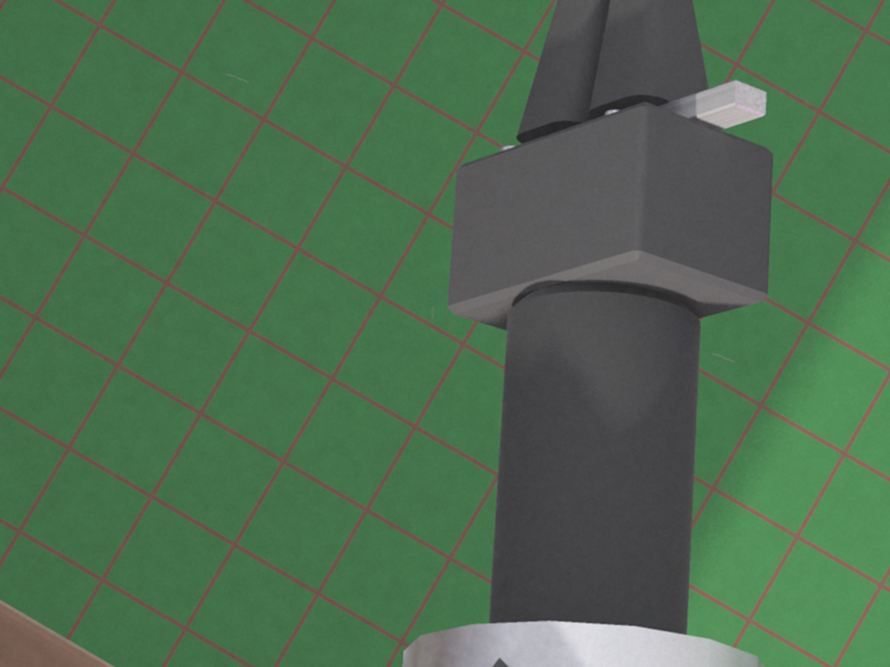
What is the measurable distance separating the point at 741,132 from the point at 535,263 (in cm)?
128.9

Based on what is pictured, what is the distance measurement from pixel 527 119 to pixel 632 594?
118 mm

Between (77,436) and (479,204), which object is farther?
(77,436)

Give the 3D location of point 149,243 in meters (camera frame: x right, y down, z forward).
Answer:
(-0.169, -0.051, 2.035)

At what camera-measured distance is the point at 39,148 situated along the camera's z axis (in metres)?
2.04

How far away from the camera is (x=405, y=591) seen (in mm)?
2015

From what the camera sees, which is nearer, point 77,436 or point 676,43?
point 676,43

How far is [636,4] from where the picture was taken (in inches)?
30.72

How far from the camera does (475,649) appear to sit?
28.45 inches

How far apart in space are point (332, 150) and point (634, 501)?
1.31 meters

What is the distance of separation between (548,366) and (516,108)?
1297 millimetres

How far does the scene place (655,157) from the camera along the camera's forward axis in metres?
0.75

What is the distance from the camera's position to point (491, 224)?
78.2cm

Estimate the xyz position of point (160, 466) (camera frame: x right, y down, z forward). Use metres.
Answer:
(-0.161, 0.076, 2.022)

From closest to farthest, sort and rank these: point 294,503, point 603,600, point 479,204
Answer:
point 603,600, point 479,204, point 294,503

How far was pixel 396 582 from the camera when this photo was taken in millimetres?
2016

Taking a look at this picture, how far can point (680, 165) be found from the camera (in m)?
0.75

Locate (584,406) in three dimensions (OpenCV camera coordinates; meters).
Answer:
(0.029, 0.015, 0.748)

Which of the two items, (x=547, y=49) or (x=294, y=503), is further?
(x=294, y=503)

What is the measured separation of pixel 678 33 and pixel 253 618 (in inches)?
49.83

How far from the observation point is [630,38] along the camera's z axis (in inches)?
30.56

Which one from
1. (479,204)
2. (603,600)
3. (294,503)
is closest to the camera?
(603,600)

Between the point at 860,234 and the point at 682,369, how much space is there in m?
1.29
